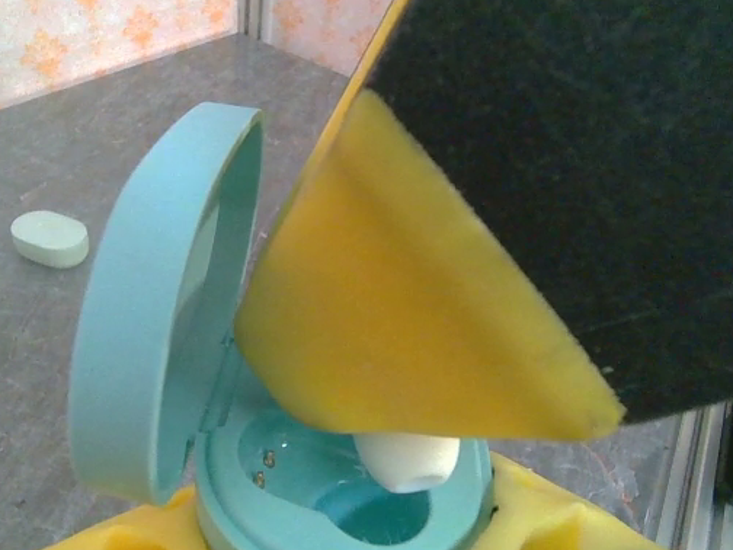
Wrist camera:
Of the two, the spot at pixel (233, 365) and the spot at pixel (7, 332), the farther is the spot at pixel (7, 332).
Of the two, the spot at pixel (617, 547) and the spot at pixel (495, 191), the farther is the spot at pixel (617, 547).
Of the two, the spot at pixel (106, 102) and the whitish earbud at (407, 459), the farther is the spot at pixel (106, 102).
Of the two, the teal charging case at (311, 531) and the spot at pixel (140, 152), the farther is the spot at pixel (140, 152).
